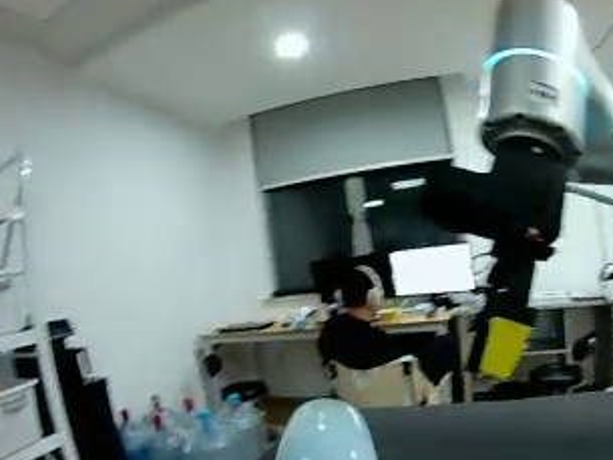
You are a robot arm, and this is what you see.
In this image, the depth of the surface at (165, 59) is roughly 238.4cm.
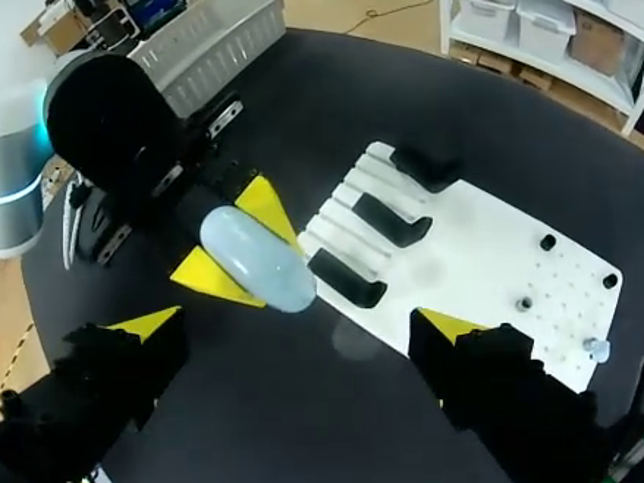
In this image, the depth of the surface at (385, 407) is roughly 21.2cm.
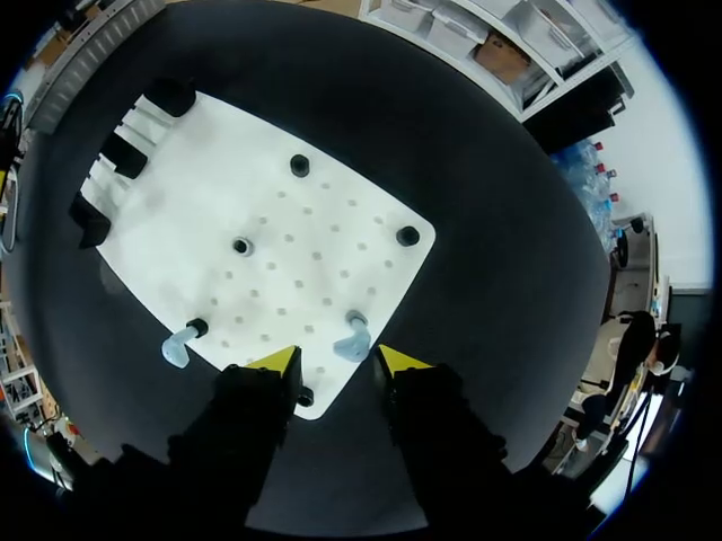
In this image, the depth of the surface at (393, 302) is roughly 14.9cm.
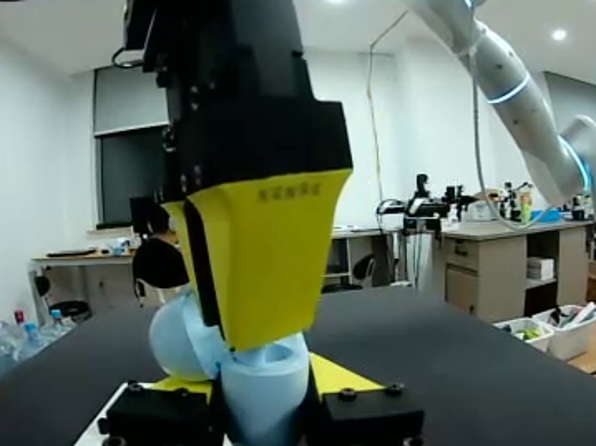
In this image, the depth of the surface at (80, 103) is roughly 283.6cm.
